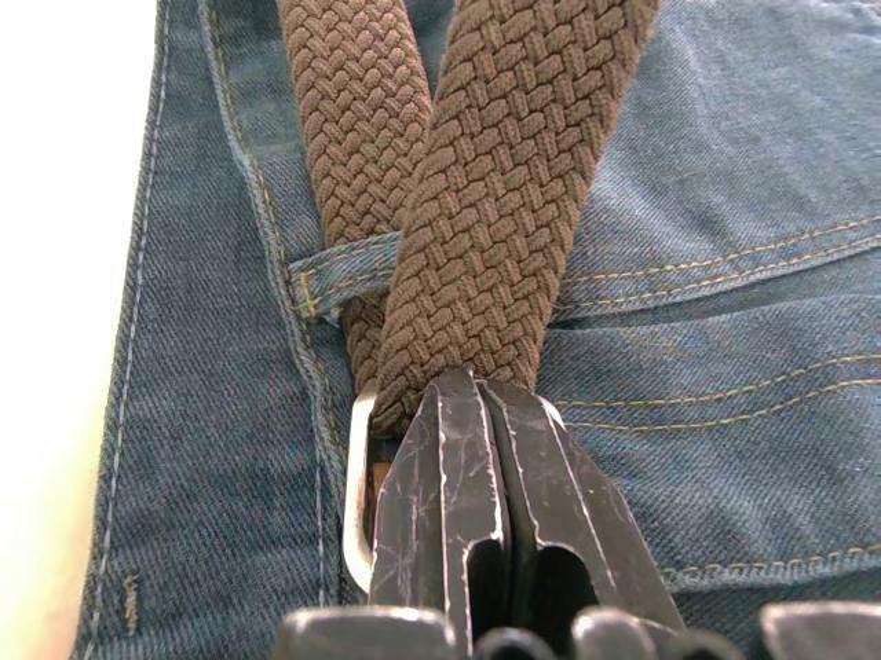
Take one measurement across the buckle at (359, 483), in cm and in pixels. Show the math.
Actual size ~ 3.3 cm
Endpoints: (356, 584), (362, 389)
Size in pixels = sqrt((362 - 356)**2 + (584 - 389)**2) = 195 px
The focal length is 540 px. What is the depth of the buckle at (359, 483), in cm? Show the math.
Distance = focal length * actual size / size in pixels = 540 * 3.3 / 195 = 9.1 cm
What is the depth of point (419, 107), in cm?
12.0
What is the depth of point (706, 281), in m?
0.13
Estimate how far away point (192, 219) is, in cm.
12.3
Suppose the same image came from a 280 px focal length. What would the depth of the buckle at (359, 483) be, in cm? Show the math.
Distance = focal length * actual size / size in pixels = 280 * 3.3 / 195 = 4.7 cm
